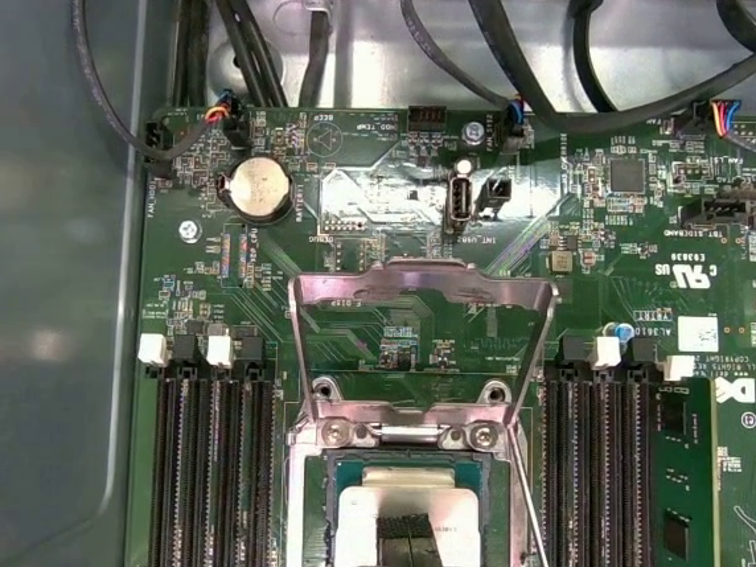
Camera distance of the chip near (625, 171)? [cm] 17.5
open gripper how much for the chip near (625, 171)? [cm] 1.2
